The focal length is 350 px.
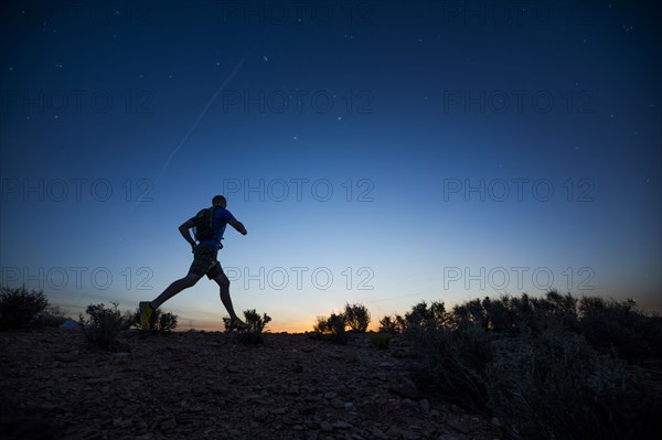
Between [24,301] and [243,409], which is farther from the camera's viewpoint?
[24,301]

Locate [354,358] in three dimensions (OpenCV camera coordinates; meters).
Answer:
(0.38, 2.22, 5.66)

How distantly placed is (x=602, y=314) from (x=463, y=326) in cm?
483

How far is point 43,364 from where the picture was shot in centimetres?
422

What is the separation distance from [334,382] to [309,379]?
334 millimetres

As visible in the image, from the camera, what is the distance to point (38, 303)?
20.7 ft

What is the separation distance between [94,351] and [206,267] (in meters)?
2.01

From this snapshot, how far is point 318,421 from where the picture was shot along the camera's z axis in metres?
3.56

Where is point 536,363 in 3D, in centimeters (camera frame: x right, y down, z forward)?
(222, 155, 382)

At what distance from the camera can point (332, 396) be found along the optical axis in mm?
4148

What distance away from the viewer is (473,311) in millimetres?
10070

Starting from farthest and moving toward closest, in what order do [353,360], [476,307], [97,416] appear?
[476,307] → [353,360] → [97,416]

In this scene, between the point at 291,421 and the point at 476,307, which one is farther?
the point at 476,307

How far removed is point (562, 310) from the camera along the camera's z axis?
35.4 feet

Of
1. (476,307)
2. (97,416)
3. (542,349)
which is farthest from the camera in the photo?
(476,307)

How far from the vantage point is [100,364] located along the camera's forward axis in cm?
446

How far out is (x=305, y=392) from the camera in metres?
4.23

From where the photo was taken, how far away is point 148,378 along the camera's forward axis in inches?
164

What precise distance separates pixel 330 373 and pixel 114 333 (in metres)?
3.15

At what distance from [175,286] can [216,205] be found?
1.68 m

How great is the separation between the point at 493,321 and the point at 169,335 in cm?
790

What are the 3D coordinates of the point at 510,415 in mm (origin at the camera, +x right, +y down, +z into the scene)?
(1608, 1751, 3174)

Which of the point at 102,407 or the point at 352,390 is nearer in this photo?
the point at 102,407
